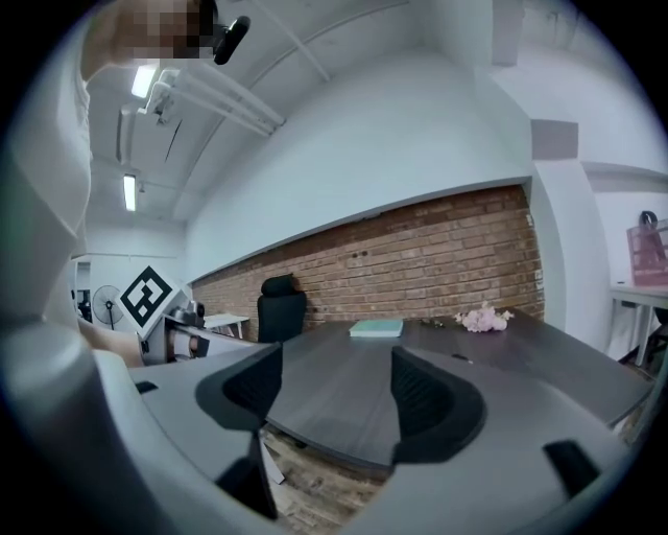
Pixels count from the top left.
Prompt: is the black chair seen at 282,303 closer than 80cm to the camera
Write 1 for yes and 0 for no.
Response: 0

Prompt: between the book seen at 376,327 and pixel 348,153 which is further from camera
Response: pixel 348,153

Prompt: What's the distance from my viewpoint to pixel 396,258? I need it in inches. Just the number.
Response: 35.9

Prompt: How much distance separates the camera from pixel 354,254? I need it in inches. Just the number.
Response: 41.1

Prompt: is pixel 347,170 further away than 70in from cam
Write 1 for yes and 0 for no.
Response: 0

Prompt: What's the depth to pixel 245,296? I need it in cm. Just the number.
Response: 168.6

